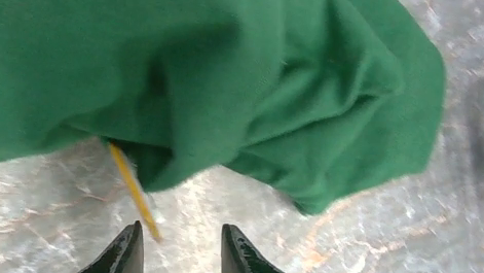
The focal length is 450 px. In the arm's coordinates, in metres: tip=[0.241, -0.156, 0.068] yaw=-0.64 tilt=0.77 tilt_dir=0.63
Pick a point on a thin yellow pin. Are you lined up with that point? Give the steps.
Thin yellow pin: at (140, 204)
Spot straight below the gripper: (146, 202)
Offset right in the image ≈ -0.003 m
Offset up in the image ≈ -0.001 m
Image right, in the arm's axes = (cos(yaw), sin(yaw)) = (cos(-0.64), sin(-0.64)) = (0.802, -0.597)
Image up, in the arm's axes = (-sin(yaw), cos(yaw)) = (0.597, 0.802)
Move = offset right × image right + offset up × image up = -0.003 × (0.802, -0.597) + (-0.001) × (0.597, 0.802) = (-0.003, 0.001) m
Target = tip + move = (0.241, -0.156) + (-0.003, 0.001) = (0.238, -0.155) m
Distance to move = √((-0.003)² + 0.001²) = 0.003 m
Lined up (within 0.02 m)? 0.003 < 0.02, so yes
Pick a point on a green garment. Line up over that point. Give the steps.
Green garment: at (215, 47)
Spot straight below the gripper: (146, 202)
Offset right in the image ≈ 0.005 m
Offset up in the image ≈ 0.059 m
Image right, in the arm's axes = (cos(yaw), sin(yaw)) = (cos(-0.64), sin(-0.64)) = (0.802, -0.597)
Image up, in the arm's axes = (-sin(yaw), cos(yaw)) = (0.597, 0.802)
Move = offset right × image right + offset up × image up = 0.005 × (0.802, -0.597) + 0.059 × (0.597, 0.802) = (0.039, 0.044) m
Target = tip + move = (0.241, -0.156) + (0.039, 0.044) = (0.280, -0.112) m
Distance to move = √(0.039² + 0.044²) = 0.059 m
Lined up before the move (within 0.02 m)? 0.059 ≥ 0.02, so no
